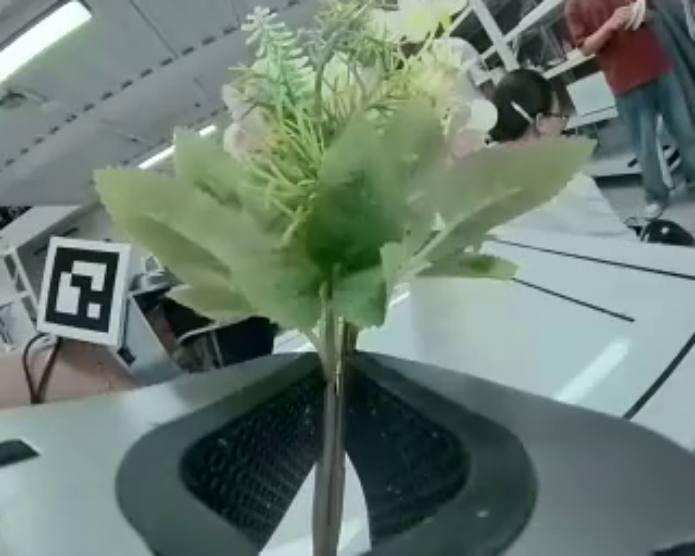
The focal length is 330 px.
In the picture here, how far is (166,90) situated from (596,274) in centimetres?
398.0

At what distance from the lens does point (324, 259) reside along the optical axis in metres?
0.111

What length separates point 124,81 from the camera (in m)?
2.368

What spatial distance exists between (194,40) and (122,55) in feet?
2.308

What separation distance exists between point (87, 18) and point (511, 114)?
2129mm

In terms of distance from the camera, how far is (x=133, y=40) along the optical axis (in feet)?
6.192

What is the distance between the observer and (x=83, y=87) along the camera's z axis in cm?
208.4

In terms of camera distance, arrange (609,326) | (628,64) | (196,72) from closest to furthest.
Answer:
1. (609,326)
2. (628,64)
3. (196,72)

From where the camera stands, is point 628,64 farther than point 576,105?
No

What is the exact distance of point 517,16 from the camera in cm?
220.3

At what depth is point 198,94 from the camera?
11.183 ft

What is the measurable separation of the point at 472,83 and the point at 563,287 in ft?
4.857

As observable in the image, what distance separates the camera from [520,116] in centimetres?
74.9

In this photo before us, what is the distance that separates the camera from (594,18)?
1.040 meters

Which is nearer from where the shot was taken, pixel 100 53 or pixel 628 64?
pixel 628 64

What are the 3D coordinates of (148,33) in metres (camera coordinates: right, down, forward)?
(-1.648, -1.902, 1.914)

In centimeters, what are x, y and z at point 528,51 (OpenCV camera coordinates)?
(166.9, -192.0, 225.1)

